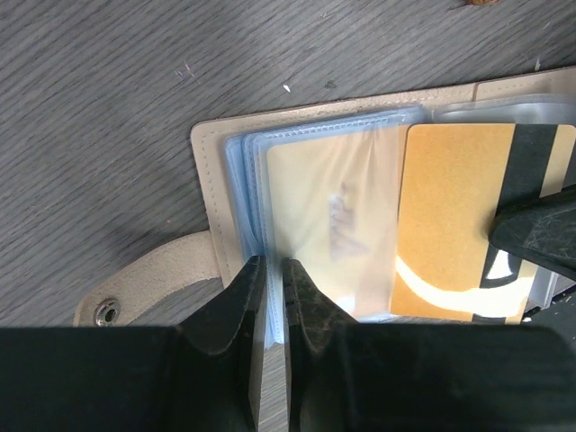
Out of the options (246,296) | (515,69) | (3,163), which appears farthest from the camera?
(515,69)

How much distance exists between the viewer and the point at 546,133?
137mm

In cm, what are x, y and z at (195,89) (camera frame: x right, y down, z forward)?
(-3.0, -4.1, 12.4)

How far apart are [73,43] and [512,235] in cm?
16.0

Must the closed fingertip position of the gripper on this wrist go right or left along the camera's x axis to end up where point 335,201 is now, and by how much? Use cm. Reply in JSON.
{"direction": "right", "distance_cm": 2.4}

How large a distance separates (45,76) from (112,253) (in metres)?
0.064

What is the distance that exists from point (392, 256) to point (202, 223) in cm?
7.9

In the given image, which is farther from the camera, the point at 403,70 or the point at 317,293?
the point at 403,70

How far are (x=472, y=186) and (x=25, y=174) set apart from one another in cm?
15.7

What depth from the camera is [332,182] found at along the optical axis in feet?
0.472

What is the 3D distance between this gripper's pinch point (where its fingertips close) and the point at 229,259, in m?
0.017

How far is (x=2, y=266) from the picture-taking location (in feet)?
0.453

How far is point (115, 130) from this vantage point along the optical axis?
0.125 metres

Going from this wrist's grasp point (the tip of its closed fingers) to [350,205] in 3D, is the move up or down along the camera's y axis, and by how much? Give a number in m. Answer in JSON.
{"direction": "up", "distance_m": 0.023}

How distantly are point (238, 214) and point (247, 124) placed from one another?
33mm

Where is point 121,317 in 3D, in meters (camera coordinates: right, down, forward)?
(-0.064, 0.039, 0.147)

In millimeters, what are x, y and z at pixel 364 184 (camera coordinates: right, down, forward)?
(29, -12, 147)

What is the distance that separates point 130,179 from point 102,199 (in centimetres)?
1.3

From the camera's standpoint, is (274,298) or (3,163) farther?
(274,298)

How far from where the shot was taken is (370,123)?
0.138 m

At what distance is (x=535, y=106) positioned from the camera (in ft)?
0.487

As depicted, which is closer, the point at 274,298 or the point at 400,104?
the point at 400,104

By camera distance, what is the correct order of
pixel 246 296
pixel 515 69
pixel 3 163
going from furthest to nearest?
pixel 515 69
pixel 3 163
pixel 246 296

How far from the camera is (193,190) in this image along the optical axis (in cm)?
14.0

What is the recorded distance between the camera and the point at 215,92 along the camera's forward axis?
0.126m

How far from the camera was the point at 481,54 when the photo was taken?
139 millimetres

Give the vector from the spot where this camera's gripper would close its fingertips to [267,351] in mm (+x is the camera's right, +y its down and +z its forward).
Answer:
(-3, 46, 36)
